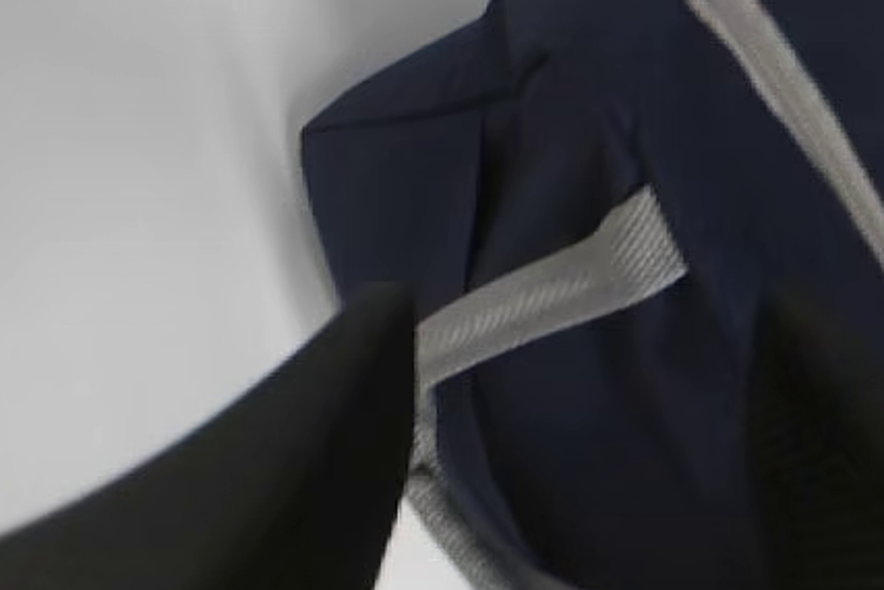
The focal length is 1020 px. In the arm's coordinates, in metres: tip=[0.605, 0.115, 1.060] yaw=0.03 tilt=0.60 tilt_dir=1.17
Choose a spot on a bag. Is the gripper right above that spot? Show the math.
Bag: at (713, 108)
Going straight down, the gripper lands at: (429, 377)
Error right in the image ~ 0.054 m
Error up in the image ~ 0.063 m
Image right, in the arm's axes = (cos(yaw), sin(yaw)) = (cos(0.03), sin(0.03)) = (1.000, 0.030)
Image up, in the arm's axes = (-sin(yaw), cos(yaw)) = (-0.030, 1.000)
Move = error right * image right + error up * image up = 0.054 * (1.000, 0.030) + 0.063 * (-0.030, 1.000) = (0.052, 0.065) m
New position = tip + move = (0.605, 0.115) + (0.052, 0.065) = (0.657, 0.180) m
Distance to move = sqrt(0.052**2 + 0.065**2) = 0.083 m
Lined up (within 0.02 m)? 0.083 >= 0.02, so no
